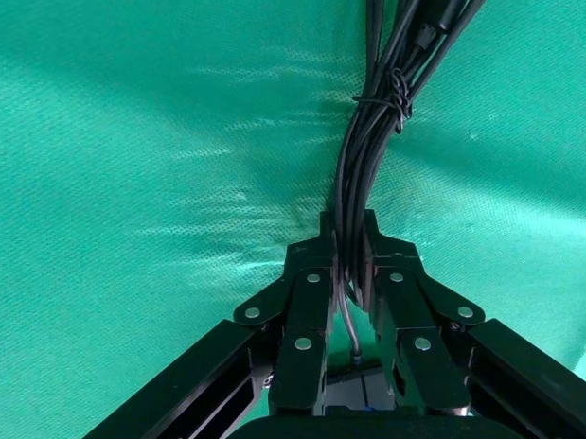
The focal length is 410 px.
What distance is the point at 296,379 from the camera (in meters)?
0.079

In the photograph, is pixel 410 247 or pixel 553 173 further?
pixel 553 173

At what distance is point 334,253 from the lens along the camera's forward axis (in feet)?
0.425

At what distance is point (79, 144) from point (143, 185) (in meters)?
0.024

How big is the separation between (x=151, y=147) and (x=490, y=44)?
0.446 feet

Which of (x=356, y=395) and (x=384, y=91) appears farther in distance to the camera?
(x=356, y=395)

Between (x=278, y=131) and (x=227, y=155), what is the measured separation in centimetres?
2.1

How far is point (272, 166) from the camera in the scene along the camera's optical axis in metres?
0.161

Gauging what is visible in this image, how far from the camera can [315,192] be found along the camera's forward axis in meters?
0.167

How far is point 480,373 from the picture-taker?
0.300 ft

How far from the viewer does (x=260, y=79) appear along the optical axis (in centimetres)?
15.0

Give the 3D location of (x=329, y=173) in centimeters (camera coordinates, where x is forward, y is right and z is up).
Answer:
(16.6, 1.5, 1.8)

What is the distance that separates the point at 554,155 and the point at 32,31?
207mm

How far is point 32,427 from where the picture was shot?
0.180 metres

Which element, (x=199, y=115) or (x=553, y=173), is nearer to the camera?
(x=199, y=115)

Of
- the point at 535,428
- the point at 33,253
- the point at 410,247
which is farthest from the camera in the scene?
the point at 33,253

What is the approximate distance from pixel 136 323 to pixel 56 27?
110 mm

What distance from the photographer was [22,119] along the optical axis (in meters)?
0.142

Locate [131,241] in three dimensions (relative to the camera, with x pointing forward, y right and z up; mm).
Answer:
(162, -61, -8)

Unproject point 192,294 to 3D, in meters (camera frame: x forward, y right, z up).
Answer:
(0.173, -0.041, -0.031)

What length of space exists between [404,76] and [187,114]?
0.077m

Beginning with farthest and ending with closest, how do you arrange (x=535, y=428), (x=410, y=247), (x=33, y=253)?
(x=33, y=253) → (x=410, y=247) → (x=535, y=428)

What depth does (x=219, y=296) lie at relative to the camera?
0.175 metres
